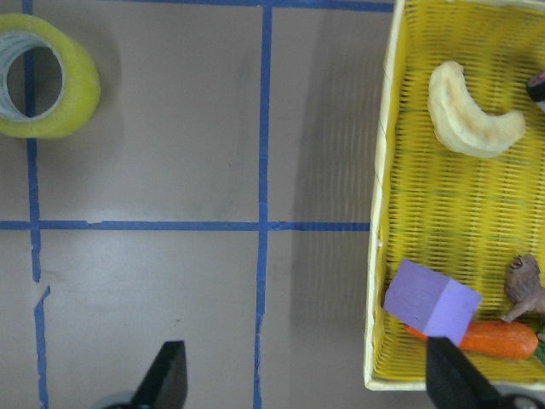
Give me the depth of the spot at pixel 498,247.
17.7 inches
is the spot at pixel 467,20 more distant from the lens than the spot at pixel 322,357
no
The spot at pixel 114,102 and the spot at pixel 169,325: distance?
9.9 inches
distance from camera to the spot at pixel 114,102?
16.2 inches
